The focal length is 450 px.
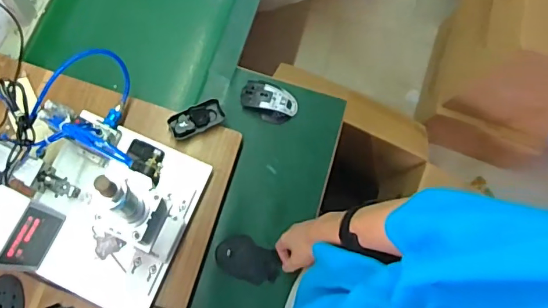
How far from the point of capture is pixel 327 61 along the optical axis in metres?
1.927

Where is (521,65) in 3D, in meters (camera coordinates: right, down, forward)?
(0.641, -0.240, 1.328)

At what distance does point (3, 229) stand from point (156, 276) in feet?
0.909

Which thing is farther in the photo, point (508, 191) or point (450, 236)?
point (508, 191)

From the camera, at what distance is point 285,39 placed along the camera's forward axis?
5.984 feet

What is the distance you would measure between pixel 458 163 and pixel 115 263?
1.381m

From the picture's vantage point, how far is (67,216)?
2.565 feet

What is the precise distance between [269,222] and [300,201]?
0.074 m

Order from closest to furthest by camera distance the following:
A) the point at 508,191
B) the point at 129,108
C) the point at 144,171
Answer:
the point at 144,171, the point at 129,108, the point at 508,191

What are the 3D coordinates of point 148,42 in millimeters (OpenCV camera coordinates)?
(-294, -261, 1008)

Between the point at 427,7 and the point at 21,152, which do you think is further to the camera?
the point at 427,7

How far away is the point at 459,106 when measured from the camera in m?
1.576

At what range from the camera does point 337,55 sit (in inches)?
76.44

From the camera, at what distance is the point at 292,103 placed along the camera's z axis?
3.108 ft

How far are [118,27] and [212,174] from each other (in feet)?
1.419

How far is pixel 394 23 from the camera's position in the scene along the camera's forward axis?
199.9 cm

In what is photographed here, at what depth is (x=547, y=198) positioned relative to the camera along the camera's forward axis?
1.923 metres

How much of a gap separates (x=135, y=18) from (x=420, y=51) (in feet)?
4.501

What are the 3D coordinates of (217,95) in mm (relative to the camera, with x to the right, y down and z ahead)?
(-124, -125, 947)

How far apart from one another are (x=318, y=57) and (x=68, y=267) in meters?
1.396

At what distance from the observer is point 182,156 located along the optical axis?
0.842m

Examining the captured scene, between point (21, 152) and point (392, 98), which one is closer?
point (21, 152)

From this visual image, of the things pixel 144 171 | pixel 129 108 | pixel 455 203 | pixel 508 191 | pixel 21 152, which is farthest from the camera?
pixel 508 191
